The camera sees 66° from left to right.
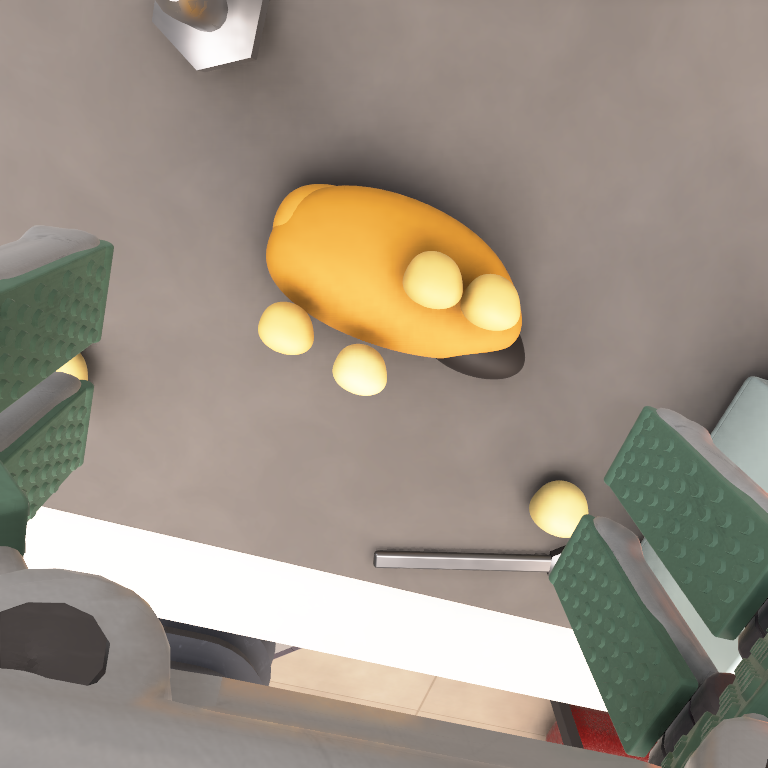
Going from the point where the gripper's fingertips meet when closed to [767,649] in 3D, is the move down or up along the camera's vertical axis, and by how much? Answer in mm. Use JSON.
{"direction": "down", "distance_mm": 20}

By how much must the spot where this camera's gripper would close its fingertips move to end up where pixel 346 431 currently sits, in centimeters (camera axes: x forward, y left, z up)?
(18.9, 1.5, -1.5)

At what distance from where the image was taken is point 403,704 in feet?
5.077

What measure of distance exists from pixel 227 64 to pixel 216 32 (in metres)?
0.012

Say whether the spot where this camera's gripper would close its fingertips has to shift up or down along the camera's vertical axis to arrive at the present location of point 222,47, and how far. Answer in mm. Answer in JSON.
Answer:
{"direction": "up", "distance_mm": 134}

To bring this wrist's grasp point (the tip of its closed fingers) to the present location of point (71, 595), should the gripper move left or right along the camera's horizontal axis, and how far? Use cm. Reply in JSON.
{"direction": "left", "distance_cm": 1.6}

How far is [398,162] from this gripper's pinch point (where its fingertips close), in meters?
0.171

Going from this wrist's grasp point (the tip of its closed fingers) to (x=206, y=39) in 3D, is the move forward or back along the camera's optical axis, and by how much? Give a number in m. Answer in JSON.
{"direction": "forward", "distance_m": 0.085}

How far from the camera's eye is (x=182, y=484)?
0.329 m

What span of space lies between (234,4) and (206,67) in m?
0.024

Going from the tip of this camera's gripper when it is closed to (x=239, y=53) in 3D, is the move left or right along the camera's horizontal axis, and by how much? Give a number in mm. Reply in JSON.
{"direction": "left", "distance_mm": 49}

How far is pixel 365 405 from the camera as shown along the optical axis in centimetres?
31.1

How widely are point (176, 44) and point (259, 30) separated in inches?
1.22

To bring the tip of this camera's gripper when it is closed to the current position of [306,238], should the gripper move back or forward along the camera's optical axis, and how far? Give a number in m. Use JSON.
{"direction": "forward", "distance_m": 0.110}

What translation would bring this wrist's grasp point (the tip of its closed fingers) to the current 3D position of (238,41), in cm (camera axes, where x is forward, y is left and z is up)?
(8.6, 4.8, 13.6)

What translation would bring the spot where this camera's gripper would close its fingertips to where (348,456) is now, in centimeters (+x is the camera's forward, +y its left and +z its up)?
(19.6, 1.5, -2.9)

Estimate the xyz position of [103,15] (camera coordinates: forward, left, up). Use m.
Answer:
(0.234, 0.112, 0.147)

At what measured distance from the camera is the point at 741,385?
0.312 metres

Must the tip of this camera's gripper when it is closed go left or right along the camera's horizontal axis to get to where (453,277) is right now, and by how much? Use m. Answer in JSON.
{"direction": "right", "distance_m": 0.031}

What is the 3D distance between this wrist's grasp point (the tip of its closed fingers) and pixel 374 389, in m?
0.119
